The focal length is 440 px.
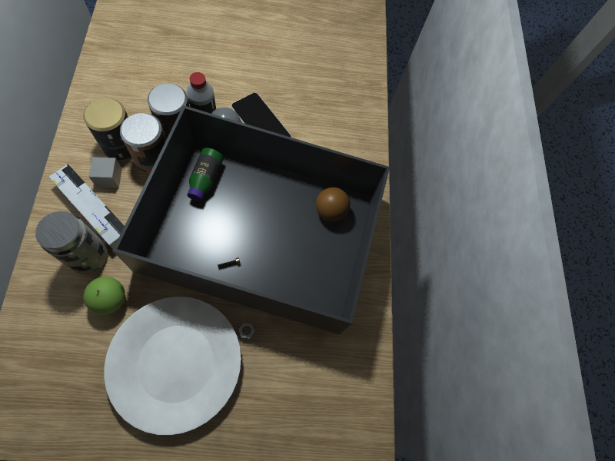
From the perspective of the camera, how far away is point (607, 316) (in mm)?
1527

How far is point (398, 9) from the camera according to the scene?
1.968 m

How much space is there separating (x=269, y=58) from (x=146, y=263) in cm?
58.0

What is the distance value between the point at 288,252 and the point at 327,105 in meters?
0.363

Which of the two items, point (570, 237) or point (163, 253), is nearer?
point (163, 253)

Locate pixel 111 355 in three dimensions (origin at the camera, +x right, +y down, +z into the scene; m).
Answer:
(-0.329, 0.210, 0.739)

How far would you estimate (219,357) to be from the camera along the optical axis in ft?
2.518

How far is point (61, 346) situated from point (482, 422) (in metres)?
0.749

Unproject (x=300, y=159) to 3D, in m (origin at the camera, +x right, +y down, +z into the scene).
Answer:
(-0.014, -0.140, 0.865)

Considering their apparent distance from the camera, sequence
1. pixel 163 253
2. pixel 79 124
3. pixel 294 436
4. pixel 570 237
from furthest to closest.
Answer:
pixel 570 237
pixel 79 124
pixel 163 253
pixel 294 436

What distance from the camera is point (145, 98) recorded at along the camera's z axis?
0.955 meters

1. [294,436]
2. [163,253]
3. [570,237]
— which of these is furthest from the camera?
[570,237]

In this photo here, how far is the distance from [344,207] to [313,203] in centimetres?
8.5

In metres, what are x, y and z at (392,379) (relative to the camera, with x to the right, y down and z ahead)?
(0.153, 0.268, 0.790)

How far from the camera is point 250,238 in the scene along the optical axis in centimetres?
85.8

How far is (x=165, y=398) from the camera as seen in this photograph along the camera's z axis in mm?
739

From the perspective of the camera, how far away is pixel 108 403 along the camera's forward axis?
2.400 feet

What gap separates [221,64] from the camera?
1009 mm

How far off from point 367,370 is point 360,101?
0.589 metres

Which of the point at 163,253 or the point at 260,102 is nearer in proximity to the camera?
the point at 163,253

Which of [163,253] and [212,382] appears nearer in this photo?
[212,382]

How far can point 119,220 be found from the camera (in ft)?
2.664

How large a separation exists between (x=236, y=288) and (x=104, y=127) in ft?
1.271
